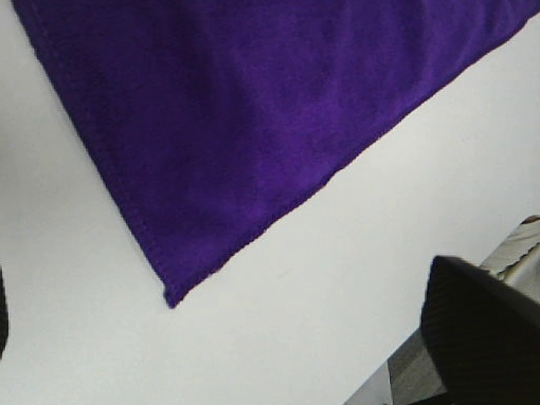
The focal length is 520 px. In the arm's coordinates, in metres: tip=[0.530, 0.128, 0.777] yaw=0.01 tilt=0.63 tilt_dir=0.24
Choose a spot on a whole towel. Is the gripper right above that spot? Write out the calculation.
Whole towel: pixel (226, 65)
Spot straight below the gripper: (115, 228)
Gap right in the picture ≈ 0.043 m
Gap up in the picture ≈ 0.049 m
Picture right, in the arm's axes = (cos(yaw), sin(yaw)) = (cos(0.01), sin(0.01)) = (1.000, 0.010)
Picture up, in the arm's axes = (-sin(yaw), cos(yaw)) = (-0.010, 1.000)
Move = gap right × picture right + gap up × picture up = 0.043 × (1.000, 0.010) + 0.049 × (-0.010, 1.000) = (0.043, 0.049) m
New position = tip + move = (0.530, 0.128) + (0.043, 0.049) = (0.573, 0.177) m
Length of the move = √(0.043² + 0.049²) = 0.065 m
Lined up (within 0.02 m)? 0.065 ≥ 0.02, so no
